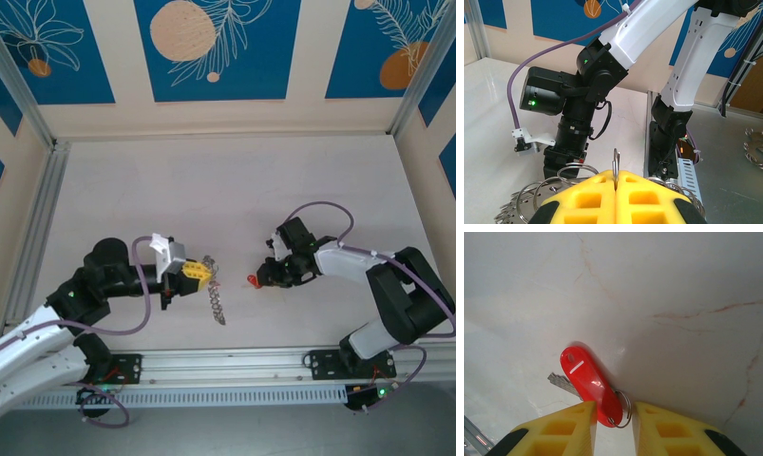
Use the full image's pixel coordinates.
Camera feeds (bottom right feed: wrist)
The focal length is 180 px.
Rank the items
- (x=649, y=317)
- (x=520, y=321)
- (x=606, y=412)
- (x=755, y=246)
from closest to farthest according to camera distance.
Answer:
(x=755, y=246) < (x=649, y=317) < (x=606, y=412) < (x=520, y=321)

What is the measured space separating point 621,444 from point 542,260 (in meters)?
0.110

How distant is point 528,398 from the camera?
0.150m

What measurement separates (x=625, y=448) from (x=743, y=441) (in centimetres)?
6.0

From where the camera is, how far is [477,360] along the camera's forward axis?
184 millimetres

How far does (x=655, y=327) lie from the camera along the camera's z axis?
0.240 feet

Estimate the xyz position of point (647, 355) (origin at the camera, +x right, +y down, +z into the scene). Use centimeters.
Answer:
(1.5, 0.5, 7.9)

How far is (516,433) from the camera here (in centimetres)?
6.2

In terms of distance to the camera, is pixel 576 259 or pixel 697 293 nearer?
pixel 697 293

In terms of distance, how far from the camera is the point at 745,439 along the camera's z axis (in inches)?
2.65

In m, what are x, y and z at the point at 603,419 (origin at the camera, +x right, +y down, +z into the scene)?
(-0.005, 0.040, 0.097)

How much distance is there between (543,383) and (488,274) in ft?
0.278

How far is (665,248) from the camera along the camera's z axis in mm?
62

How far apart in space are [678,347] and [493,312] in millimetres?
136

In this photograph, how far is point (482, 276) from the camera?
130mm

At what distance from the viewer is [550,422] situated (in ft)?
0.229

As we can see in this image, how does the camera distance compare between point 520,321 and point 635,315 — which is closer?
point 635,315

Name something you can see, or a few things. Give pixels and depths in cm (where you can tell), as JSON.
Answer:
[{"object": "small ring", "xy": [625, 411]}, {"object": "red-tagged key", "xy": [589, 385], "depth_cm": 9.6}]
